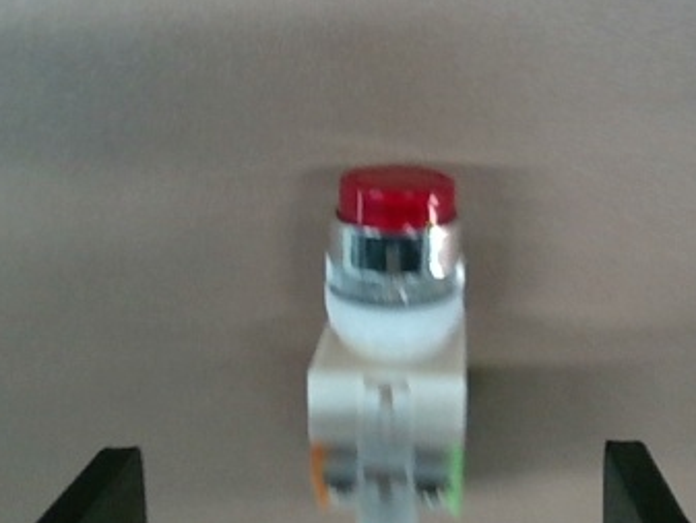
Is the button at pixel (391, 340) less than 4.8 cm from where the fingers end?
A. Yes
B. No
A
